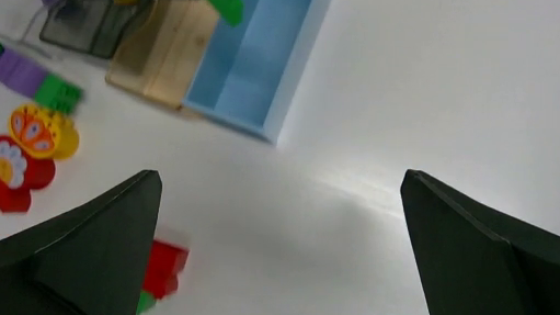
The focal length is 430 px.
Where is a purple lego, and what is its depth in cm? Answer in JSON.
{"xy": [15, 71], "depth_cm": 39.8}
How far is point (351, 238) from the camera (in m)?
0.390
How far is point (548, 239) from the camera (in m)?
0.085
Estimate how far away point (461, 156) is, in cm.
39.2
